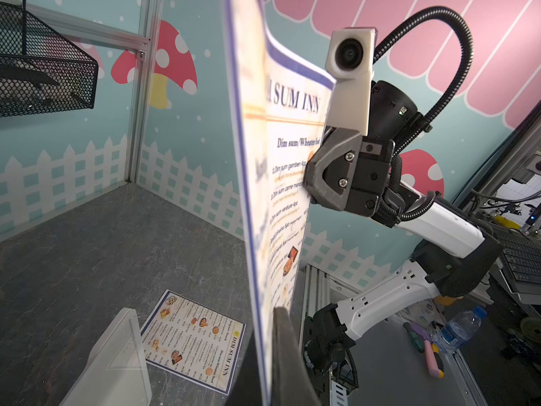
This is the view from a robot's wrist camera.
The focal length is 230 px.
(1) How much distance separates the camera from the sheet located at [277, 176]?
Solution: Approx. 11.1 cm.
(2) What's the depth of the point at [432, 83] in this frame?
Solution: Approx. 55.7 cm.
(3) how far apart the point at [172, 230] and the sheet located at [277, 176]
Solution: Approx. 69.2 cm.
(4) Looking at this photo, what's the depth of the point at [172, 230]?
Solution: Approx. 72.1 cm.
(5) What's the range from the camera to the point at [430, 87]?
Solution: Approx. 56.1 cm.
